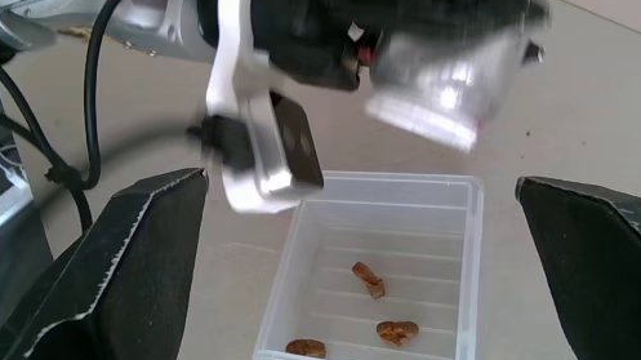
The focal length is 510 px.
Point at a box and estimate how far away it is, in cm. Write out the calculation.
Pixel: (410, 225)
Edge pixels: (281, 260), (477, 288)
Size in pixels = √((477 - 281)² + (288 - 260)²) = 198 px
True size ≈ 11.1 cm
Distance from the camera = focal length · true size / size in pixels = 510 · 11.1 / 198 = 28.6 cm
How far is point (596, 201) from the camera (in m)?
0.078
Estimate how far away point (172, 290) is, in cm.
8.0
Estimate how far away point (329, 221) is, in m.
0.327
